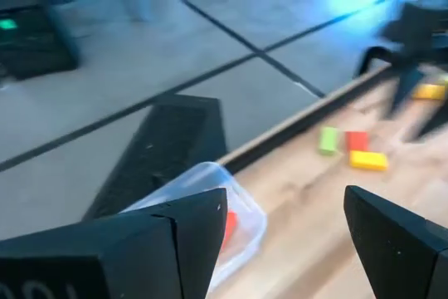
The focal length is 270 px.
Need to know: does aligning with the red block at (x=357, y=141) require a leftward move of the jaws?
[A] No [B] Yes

A

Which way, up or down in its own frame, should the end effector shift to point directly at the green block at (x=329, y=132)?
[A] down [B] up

A

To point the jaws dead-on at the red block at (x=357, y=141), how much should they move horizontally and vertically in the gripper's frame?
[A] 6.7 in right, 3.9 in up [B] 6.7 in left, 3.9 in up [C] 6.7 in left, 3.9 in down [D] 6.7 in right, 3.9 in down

D

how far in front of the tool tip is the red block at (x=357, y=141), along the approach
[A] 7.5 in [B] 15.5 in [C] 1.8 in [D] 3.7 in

B

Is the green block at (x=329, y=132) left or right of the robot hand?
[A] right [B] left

A

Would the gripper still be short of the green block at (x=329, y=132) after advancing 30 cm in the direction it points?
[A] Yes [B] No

A

